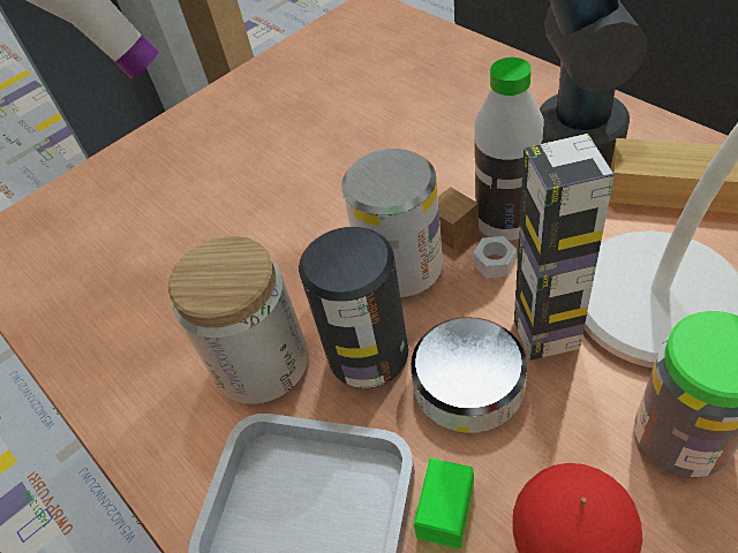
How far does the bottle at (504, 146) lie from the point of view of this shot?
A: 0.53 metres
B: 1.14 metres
A
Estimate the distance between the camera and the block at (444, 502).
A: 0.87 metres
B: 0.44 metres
B
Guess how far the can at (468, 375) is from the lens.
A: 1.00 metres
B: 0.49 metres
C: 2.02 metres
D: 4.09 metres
B
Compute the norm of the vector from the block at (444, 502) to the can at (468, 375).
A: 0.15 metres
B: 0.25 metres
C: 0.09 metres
C
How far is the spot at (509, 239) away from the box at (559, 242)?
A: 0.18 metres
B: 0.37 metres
A
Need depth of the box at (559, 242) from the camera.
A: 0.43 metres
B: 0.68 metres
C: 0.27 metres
A
